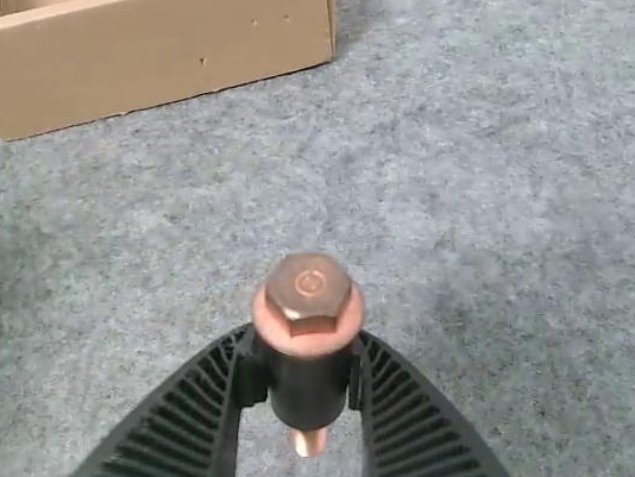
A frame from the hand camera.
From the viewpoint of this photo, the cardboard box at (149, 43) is 25.7 cm away.
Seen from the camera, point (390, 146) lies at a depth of 27.3 cm.
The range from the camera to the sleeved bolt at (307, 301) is 11.0 cm.
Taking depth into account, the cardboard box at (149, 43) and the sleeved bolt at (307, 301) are 19.6 cm apart.
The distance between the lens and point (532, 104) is 27.8 cm.
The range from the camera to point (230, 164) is 27.5 cm.
